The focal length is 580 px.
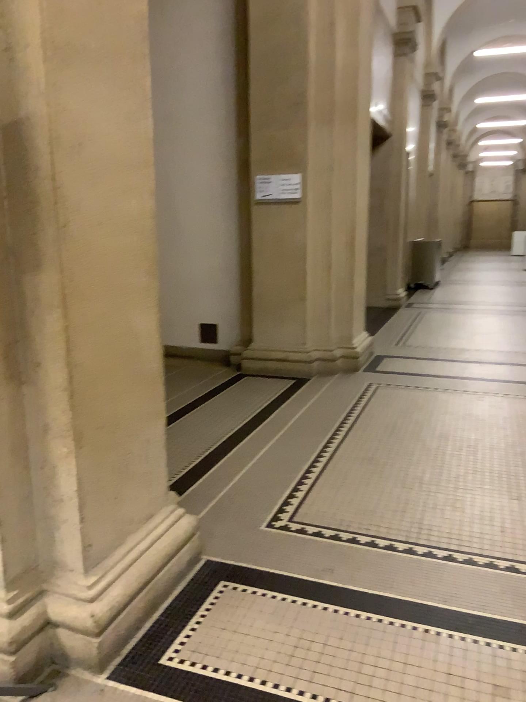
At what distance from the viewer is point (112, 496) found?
2.00 metres

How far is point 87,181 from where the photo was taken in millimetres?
1760

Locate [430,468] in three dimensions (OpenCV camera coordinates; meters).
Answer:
(0.94, 0.68, 3.33)

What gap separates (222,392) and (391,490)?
222cm

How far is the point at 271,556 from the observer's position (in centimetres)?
246

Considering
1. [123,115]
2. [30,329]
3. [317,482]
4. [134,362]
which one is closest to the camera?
[30,329]

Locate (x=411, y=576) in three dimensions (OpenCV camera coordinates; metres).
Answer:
(0.58, 0.90, 2.33)

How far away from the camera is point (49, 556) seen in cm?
192

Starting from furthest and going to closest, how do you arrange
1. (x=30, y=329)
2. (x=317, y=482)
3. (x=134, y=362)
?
(x=317, y=482)
(x=134, y=362)
(x=30, y=329)

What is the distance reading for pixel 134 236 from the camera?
2016mm

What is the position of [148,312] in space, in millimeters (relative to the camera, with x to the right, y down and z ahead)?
(-421, -131, 2119)

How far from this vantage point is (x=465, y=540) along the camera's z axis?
258 cm

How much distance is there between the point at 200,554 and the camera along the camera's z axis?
8.13ft

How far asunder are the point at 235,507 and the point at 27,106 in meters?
2.01

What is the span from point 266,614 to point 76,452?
91cm

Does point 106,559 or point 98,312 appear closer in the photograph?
point 98,312

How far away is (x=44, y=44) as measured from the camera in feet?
5.23

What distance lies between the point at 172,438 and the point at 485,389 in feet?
8.78

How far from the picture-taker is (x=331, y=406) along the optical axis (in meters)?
4.52

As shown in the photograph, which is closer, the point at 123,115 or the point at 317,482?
the point at 123,115

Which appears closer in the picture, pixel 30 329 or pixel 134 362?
pixel 30 329

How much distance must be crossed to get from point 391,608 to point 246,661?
58 centimetres

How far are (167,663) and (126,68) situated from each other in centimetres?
192
